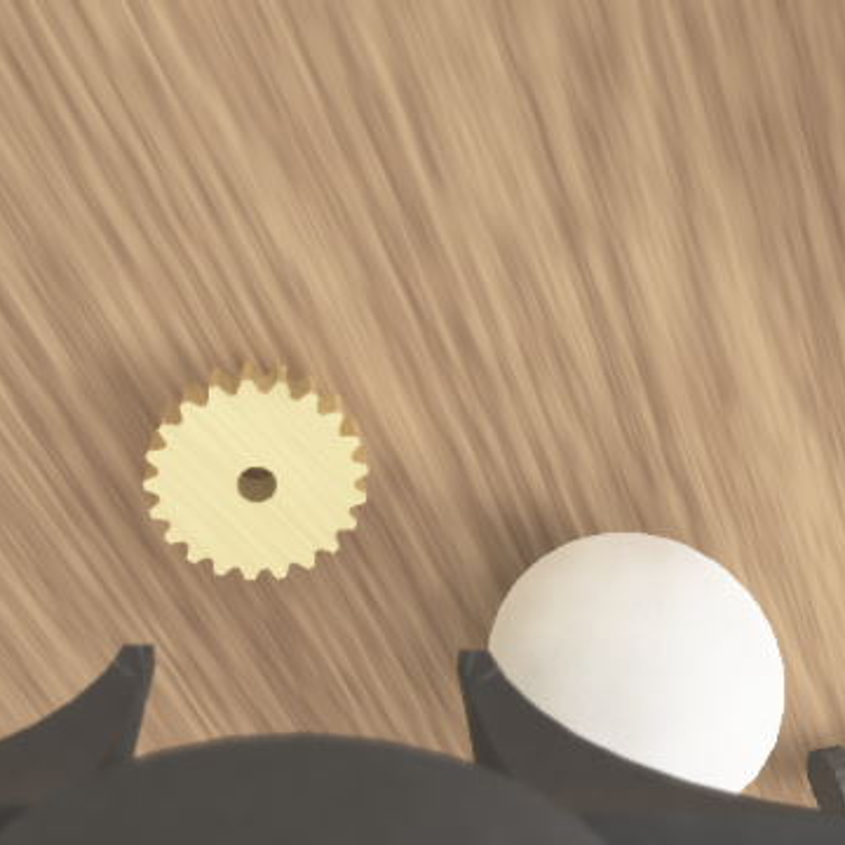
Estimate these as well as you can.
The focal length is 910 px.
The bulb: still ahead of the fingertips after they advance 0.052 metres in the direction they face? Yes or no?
No.
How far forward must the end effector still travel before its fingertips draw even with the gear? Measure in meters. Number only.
0.068
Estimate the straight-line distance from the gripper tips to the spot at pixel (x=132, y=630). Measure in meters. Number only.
0.103
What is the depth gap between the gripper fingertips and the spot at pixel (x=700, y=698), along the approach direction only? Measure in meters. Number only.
0.030
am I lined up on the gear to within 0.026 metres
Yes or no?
Yes.
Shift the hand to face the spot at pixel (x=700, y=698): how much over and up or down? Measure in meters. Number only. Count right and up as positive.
[+0.070, -0.030]
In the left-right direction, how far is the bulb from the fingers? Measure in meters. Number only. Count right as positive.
+0.061
